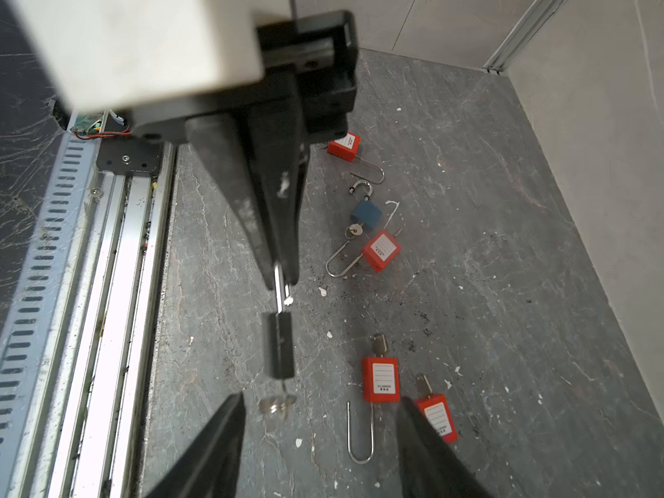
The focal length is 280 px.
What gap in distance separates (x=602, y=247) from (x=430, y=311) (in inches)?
15.17

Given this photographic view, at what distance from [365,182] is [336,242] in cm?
11.6

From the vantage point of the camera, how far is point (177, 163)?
38.6cm

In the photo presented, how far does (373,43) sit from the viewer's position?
0.612m

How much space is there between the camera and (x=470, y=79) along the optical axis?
25.68 inches

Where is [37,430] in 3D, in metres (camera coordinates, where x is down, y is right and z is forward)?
(0.158, -0.273, 0.247)

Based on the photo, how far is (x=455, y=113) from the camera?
59.0cm

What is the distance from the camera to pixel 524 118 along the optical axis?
2.123 ft

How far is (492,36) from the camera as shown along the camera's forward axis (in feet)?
2.218

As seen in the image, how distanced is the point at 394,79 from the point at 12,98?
61.1cm

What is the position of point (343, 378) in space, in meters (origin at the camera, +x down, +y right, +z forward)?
(0.147, 0.013, 0.340)

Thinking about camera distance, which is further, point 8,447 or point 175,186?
point 175,186

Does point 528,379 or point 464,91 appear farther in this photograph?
point 464,91

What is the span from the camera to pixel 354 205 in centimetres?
43.7

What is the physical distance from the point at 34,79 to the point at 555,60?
93.4cm

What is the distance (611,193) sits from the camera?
525 mm

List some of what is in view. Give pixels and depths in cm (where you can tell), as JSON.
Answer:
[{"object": "metal base rail", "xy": [112, 258], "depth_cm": 32.1}, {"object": "key", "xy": [278, 403]}, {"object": "blue padlock", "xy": [366, 216], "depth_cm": 41.7}]
